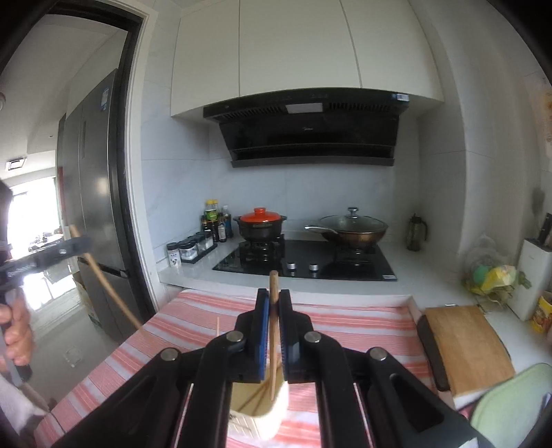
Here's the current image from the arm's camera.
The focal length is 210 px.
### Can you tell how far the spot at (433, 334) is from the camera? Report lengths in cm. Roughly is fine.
Its depth is about 38 cm.

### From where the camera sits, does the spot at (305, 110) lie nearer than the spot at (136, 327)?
Yep

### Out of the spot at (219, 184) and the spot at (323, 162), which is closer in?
The spot at (323, 162) is the nearer one.

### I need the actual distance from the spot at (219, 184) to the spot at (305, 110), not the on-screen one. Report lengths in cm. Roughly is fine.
Roughly 70 cm.

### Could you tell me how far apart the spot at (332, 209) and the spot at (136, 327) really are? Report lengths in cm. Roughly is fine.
The distance is about 133 cm.

